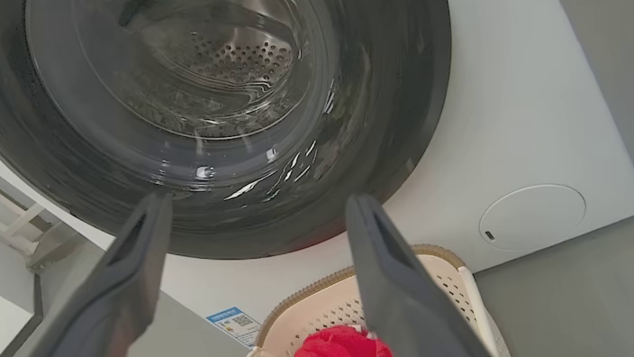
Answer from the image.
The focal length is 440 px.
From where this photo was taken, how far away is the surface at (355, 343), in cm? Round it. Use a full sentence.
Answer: From the viewpoint of this photo, the surface at (355, 343) is 52 cm away.
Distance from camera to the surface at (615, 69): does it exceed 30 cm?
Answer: Yes
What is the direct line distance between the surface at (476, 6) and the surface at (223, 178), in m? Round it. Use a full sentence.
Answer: The distance of the surface at (476, 6) from the surface at (223, 178) is about 0.29 m.
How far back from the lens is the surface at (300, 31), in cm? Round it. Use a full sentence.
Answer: The distance between the lens and the surface at (300, 31) is 40 cm.
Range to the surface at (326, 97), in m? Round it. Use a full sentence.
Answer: Looking through the camera, the surface at (326, 97) is about 0.41 m away.
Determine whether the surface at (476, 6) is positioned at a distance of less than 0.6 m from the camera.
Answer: Yes
